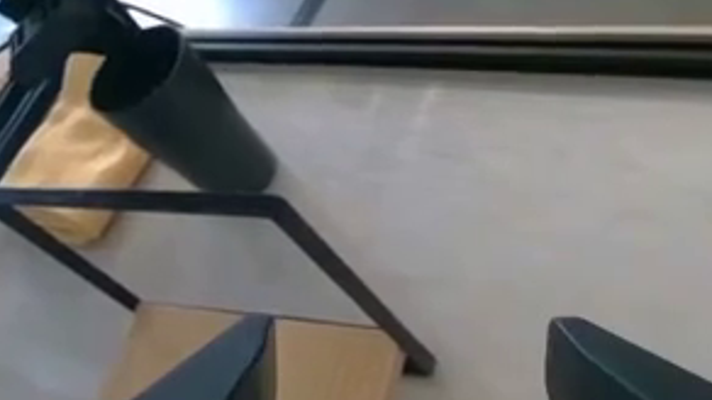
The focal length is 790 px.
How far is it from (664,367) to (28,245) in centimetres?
69.1

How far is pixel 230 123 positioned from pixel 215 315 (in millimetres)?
143

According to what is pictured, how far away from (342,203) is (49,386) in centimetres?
26.1

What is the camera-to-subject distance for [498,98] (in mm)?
545

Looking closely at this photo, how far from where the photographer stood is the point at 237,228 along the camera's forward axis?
0.590 m

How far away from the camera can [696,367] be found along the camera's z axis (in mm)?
394

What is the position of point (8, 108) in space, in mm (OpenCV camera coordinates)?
(-357, -94, 818)

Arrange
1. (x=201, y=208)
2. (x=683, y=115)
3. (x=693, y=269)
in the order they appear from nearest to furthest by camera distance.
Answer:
(x=201, y=208) → (x=693, y=269) → (x=683, y=115)

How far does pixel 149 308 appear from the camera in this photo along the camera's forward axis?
1.688 feet

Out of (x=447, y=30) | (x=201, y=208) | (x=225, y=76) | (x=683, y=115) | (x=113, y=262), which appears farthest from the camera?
(x=225, y=76)

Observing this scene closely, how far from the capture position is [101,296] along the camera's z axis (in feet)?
2.034

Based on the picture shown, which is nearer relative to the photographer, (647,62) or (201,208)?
(201,208)

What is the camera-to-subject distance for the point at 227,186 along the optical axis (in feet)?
1.935

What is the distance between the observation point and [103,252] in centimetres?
64.5

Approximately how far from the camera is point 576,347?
0.315ft

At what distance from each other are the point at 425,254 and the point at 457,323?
0.054 metres

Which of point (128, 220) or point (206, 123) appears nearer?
point (206, 123)

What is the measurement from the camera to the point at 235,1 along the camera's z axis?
8.014 ft

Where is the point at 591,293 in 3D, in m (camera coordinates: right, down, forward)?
(0.130, 0.052, 0.440)

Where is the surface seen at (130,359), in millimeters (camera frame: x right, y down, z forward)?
(-142, 101, 499)

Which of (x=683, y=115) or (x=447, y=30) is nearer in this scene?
(x=683, y=115)

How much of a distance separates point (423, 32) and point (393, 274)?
196 millimetres

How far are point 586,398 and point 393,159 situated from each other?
18.38 inches
